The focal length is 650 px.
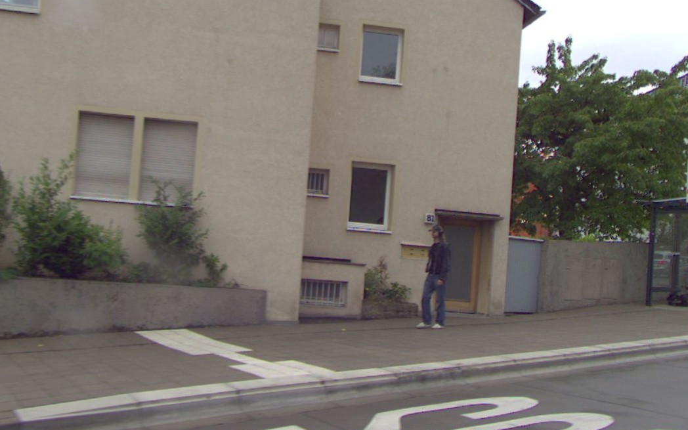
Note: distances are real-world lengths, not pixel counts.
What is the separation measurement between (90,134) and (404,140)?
22.7 feet

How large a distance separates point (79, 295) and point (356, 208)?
880 cm

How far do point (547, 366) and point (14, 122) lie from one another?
9.33 metres

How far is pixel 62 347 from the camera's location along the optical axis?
8.22 meters

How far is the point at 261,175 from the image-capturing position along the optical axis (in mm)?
11814

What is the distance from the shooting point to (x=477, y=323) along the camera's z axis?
11952 mm

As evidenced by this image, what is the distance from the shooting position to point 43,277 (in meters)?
9.32

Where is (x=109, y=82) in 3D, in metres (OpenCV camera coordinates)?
(-4.20, -2.29, 11.27)

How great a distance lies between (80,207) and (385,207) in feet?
22.5

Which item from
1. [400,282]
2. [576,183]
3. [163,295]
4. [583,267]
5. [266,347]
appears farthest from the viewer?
[576,183]

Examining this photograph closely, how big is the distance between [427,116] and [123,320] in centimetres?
829

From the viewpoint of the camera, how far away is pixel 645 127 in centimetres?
1877

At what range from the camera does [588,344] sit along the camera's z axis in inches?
376

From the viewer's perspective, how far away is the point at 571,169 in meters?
19.6

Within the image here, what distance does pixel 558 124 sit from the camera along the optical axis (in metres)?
20.3

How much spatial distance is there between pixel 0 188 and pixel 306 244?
6693mm

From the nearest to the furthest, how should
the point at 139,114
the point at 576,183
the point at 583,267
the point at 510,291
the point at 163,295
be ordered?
the point at 163,295 < the point at 139,114 < the point at 510,291 < the point at 583,267 < the point at 576,183

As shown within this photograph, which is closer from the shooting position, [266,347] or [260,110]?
[266,347]

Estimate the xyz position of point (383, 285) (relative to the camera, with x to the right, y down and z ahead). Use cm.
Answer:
(83, 148, 1421)

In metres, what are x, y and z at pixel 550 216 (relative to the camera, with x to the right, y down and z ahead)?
(6.94, 0.06, 23.07)

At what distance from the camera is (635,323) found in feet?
40.2

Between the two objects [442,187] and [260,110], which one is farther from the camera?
[442,187]
